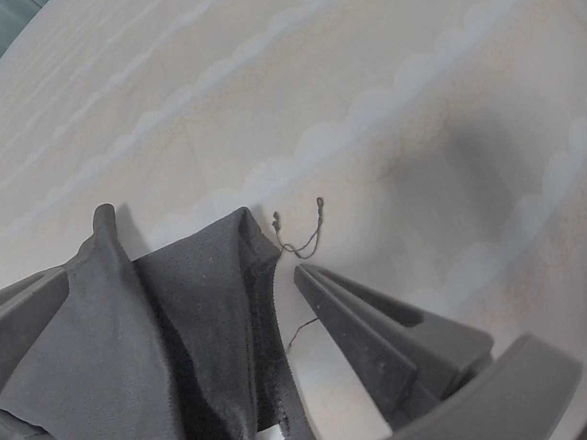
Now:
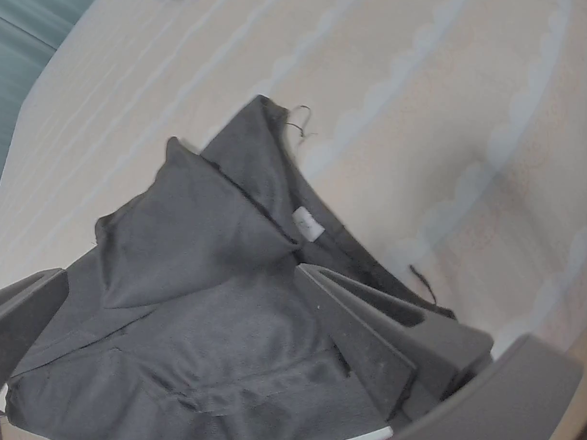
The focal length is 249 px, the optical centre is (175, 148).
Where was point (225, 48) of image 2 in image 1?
[224, 69]
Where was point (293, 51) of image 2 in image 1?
[347, 120]
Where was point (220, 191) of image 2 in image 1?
[161, 355]
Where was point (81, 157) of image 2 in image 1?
[19, 166]
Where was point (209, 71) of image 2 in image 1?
[190, 103]
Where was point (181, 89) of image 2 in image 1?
[143, 119]
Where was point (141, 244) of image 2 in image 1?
[52, 351]
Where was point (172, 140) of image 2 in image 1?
[110, 213]
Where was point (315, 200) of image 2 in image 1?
[305, 421]
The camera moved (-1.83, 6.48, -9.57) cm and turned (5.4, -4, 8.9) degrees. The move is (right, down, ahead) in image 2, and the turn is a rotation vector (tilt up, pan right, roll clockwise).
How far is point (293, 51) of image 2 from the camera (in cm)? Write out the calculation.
In image 1: (347, 120)
Lens distortion: too large to triangulate
Depth by eye ≈ 18.7 cm
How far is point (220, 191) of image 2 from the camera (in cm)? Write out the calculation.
In image 1: (161, 355)
Lens distortion: too large to triangulate
Depth by eye ≈ 17.4 cm
